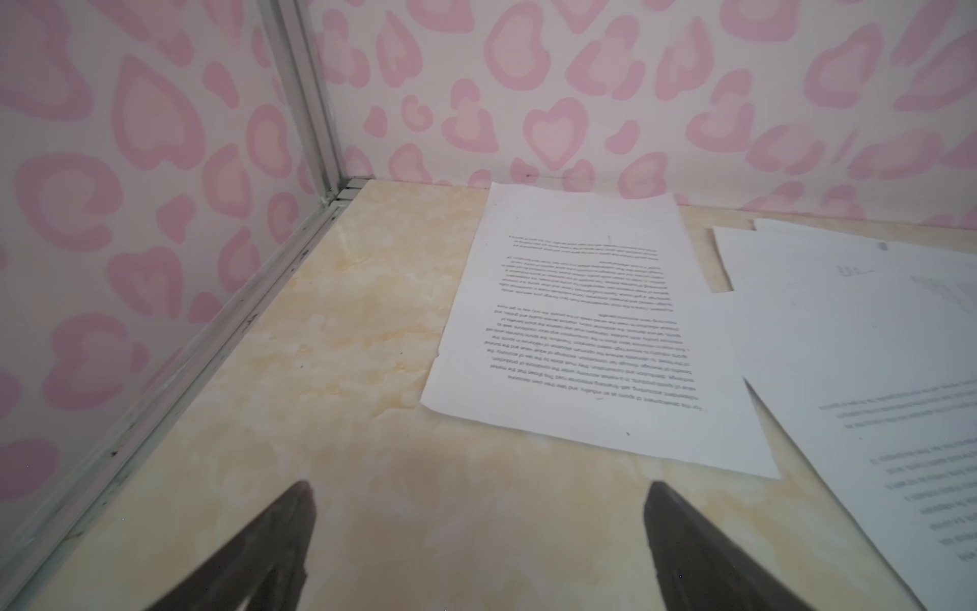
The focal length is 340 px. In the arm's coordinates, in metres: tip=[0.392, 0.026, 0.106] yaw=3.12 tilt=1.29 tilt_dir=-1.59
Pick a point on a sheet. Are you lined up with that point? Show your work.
Sheet: pixel (585, 351)
Spot straight below the gripper: (473, 583)
Offset right in the image ≈ 0.083 m
Offset up in the image ≈ 0.128 m
Image right, in the arm's axes = (cos(yaw), sin(yaw)) = (cos(3.12), sin(3.12)) = (-1.000, 0.022)
Image up, in the arm's axes = (-sin(yaw), cos(yaw)) = (-0.022, -1.000)
Move = offset right × image right + offset up × image up = 0.083 × (-1.000, 0.022) + 0.128 × (-0.022, -1.000) = (-0.086, -0.126) m
Target = tip + move = (0.392, 0.026) + (-0.086, -0.126) = (0.306, -0.100) m
Length of the move = √((-0.086)² + (-0.126)²) = 0.153 m
Lined up (within 0.02 m)? 0.153 ≥ 0.02, so no
